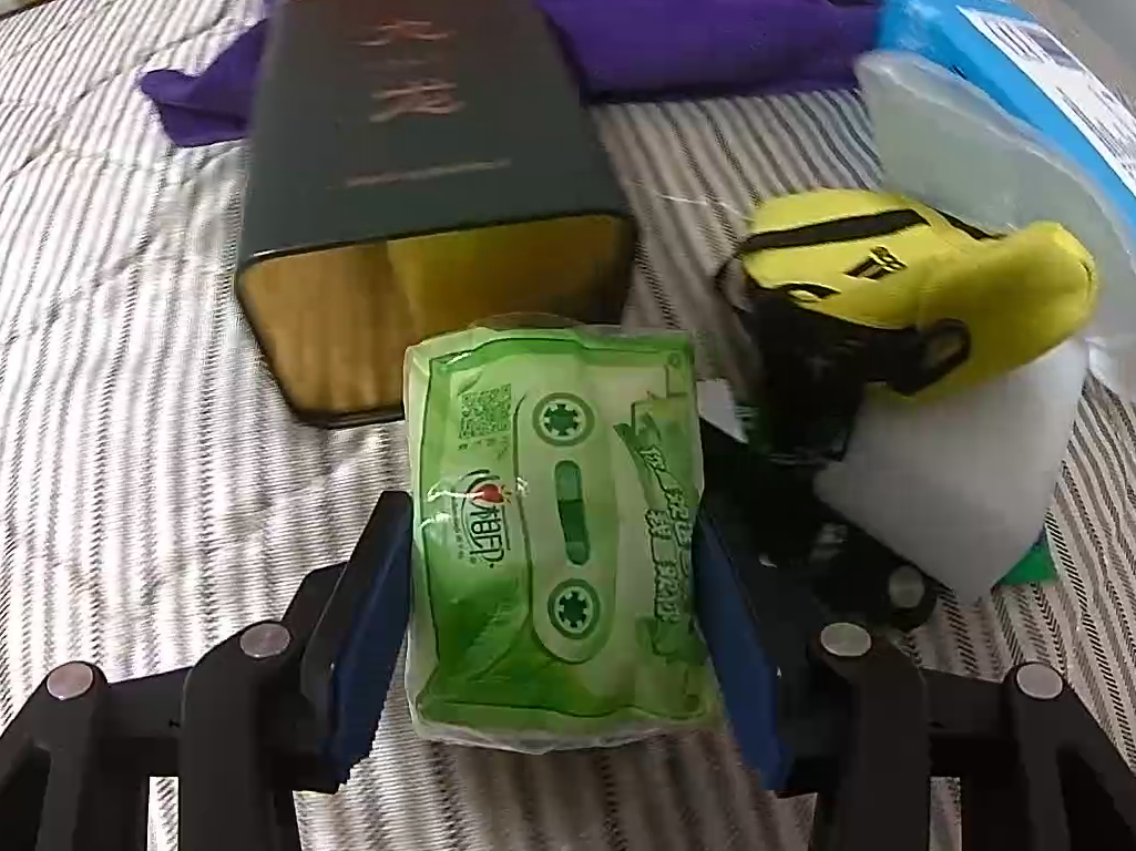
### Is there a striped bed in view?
yes

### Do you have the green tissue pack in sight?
yes

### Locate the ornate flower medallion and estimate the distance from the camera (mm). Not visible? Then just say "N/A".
N/A

